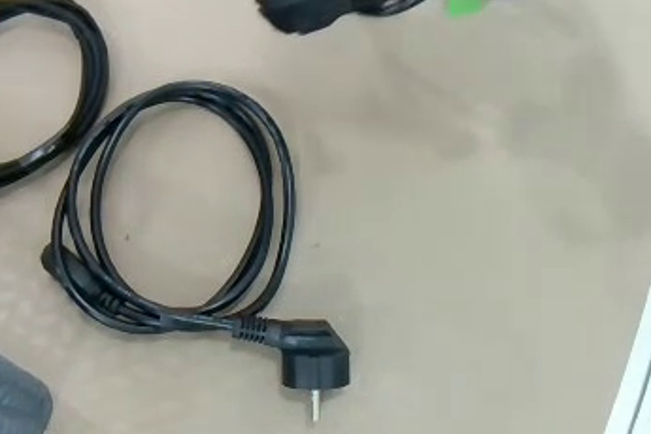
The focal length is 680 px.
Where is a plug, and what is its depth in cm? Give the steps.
Position in the image: (314, 357)
Endpoints: (282, 368), (329, 324)
Span in pixels = √((329 - 282)² + (368 - 324)²) = 64 px
Actual span ≈ 3.5 cm
Depth = focal length × actual span / span in pixels = 680 × 3.5 / 64 = 37.2 cm
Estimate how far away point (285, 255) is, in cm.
40.1
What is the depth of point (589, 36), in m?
0.45
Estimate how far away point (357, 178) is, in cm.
42.1
